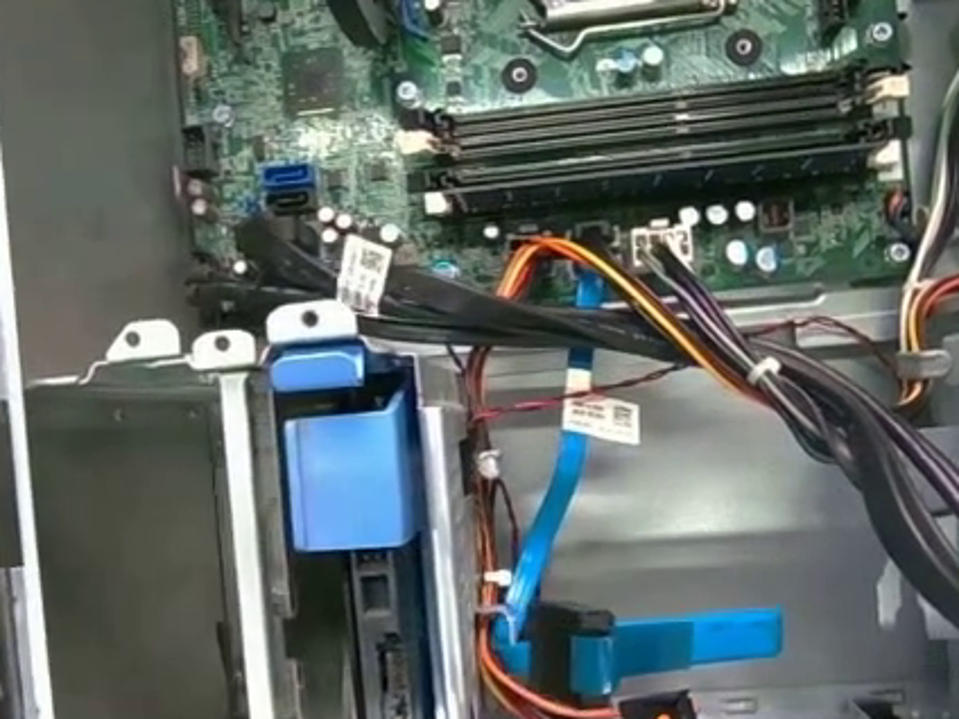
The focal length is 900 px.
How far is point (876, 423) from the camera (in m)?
0.229
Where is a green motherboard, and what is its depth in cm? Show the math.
Pixel: (281, 89)
Opposite edges: (182, 84), (905, 84)
Apparent span = 905 - 182 = 723 px
Real span ~ 24.2 cm
Depth = focal length * real span / apparent span = 900 * 24.2 / 723 = 30.1 cm
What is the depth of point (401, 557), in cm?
18.1
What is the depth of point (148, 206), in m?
0.282
